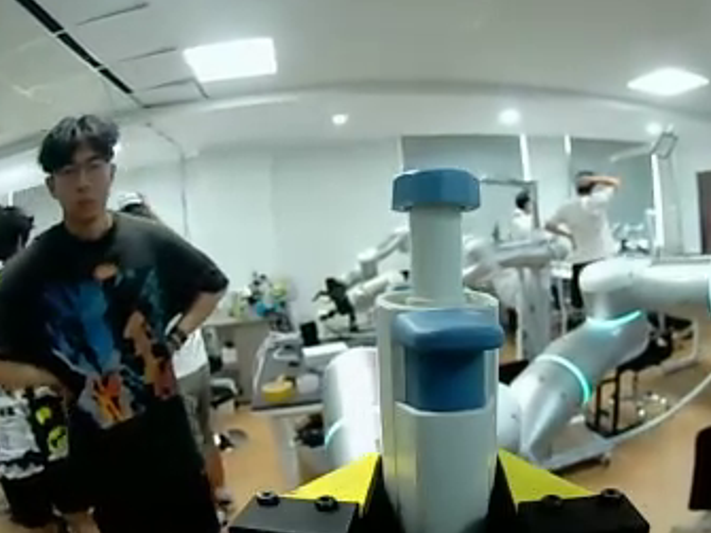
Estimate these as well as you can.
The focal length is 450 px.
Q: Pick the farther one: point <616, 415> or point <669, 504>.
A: point <616, 415>
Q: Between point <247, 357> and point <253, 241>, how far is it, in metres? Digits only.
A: 1.70
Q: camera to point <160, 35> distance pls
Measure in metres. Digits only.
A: 2.22
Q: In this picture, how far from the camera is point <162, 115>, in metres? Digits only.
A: 3.44
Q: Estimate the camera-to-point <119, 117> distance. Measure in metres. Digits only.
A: 3.36
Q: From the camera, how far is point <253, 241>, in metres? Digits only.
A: 5.06
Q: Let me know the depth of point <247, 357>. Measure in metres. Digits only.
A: 3.75
